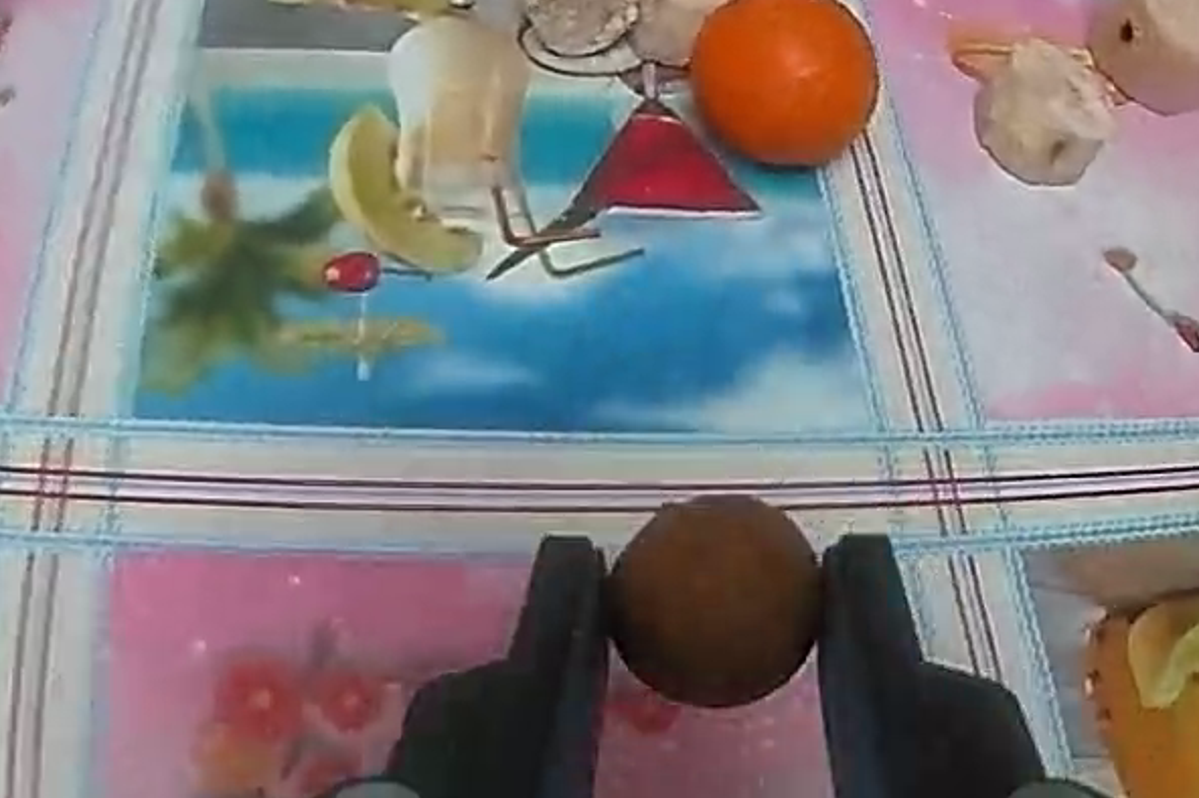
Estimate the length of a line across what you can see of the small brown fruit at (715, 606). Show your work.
Actual size ≈ 2.0 cm
Edge pixels: (715, 497), (715, 709)
Size in pixels = 709 − 497 = 212 px
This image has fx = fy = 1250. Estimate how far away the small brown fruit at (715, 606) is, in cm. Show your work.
Depth = focal length × actual size / size in pixels = 1250 × 2.0 / 212 = 11.8 cm
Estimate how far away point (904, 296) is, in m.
0.23
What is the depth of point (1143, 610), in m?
0.20
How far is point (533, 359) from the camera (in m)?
0.20
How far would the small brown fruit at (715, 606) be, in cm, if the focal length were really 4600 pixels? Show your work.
Depth = focal length × actual size / size in pixels = 4600 × 2.0 / 212 = 43.4 cm
